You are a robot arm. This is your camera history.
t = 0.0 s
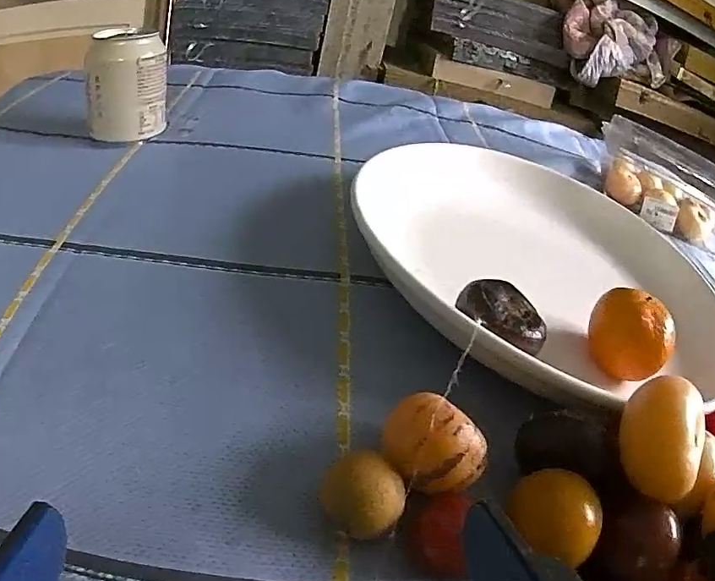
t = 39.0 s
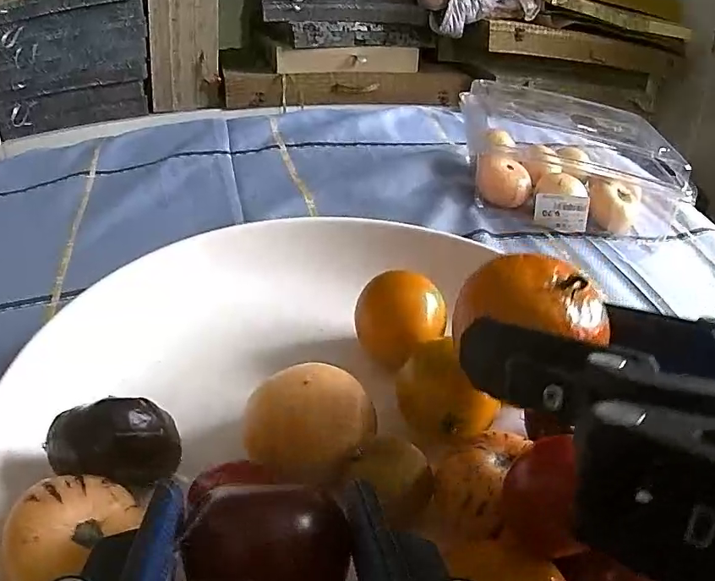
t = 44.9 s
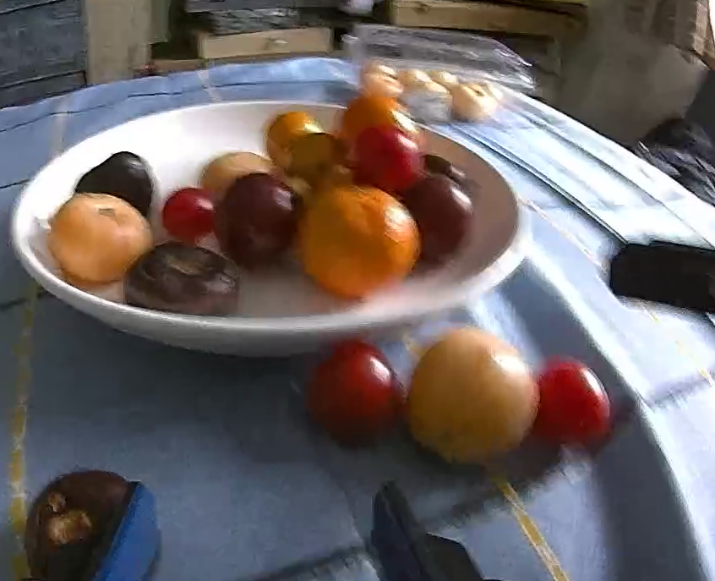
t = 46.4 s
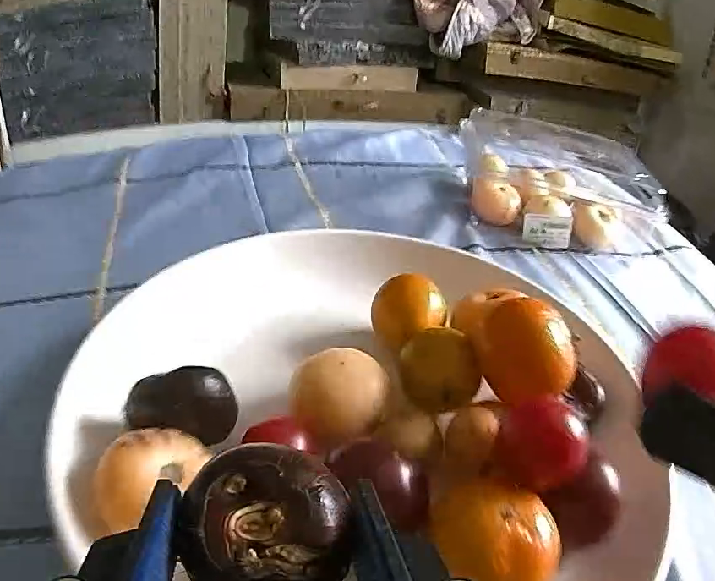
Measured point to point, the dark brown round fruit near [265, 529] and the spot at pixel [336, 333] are 17.8 centimetres apart.
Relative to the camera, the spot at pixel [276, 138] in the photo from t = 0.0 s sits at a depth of 42.1 centimetres.
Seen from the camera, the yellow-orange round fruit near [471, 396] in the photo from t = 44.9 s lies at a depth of 15.6 centimetres.
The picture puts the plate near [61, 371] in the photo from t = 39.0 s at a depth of 16.9 centimetres.
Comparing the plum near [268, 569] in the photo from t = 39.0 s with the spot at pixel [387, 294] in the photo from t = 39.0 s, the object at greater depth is the spot at pixel [387, 294] in the photo from t = 39.0 s.
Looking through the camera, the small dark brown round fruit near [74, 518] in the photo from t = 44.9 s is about 11.2 centimetres away.
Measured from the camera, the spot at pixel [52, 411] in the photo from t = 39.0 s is 15.8 centimetres away.
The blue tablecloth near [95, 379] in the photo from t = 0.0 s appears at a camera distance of 18.8 centimetres.
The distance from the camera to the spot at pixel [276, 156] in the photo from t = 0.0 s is 38.9 centimetres.
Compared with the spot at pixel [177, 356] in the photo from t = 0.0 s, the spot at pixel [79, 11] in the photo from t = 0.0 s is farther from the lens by 81.9 centimetres.
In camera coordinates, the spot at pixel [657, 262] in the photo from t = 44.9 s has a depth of 13.2 centimetres.
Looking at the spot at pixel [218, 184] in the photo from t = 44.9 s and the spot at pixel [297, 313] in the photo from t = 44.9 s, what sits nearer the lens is the spot at pixel [297, 313] in the photo from t = 44.9 s.
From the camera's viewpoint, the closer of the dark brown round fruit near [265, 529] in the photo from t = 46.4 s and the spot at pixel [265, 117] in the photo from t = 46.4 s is the dark brown round fruit near [265, 529] in the photo from t = 46.4 s.
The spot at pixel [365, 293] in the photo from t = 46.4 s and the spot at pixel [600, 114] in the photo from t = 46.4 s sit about 142.0 centimetres from each other.
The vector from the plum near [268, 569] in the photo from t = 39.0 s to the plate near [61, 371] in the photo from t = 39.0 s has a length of 12.6 centimetres.
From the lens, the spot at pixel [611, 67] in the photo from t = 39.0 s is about 126.7 centimetres away.
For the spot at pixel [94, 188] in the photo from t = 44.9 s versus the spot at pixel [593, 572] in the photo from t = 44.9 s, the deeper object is the spot at pixel [94, 188] in the photo from t = 44.9 s.
